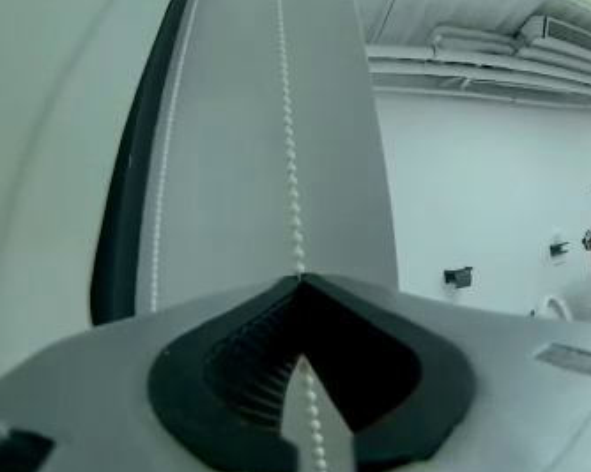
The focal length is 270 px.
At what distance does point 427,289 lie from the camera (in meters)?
1.734

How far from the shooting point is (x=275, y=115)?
234mm

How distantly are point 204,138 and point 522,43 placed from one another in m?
2.540

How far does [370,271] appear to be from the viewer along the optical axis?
9.08 inches

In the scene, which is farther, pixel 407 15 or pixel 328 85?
pixel 407 15

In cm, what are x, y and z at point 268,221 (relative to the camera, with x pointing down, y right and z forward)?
(-1.2, -2.3, 23.0)

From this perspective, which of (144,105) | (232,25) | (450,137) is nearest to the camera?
(144,105)

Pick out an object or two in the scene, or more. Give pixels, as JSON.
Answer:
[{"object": "bead chain", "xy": [287, 142]}]

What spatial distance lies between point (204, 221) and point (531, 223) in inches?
97.94

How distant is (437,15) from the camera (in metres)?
1.297

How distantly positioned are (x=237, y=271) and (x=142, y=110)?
16.5 centimetres

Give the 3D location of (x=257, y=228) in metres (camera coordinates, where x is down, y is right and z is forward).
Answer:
(-0.005, -0.032, 0.229)

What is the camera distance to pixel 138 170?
0.208 meters

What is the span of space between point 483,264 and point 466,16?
5.887 ft

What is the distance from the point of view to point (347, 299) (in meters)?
0.095

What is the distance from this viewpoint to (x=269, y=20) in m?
0.240

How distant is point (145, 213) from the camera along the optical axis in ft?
0.736
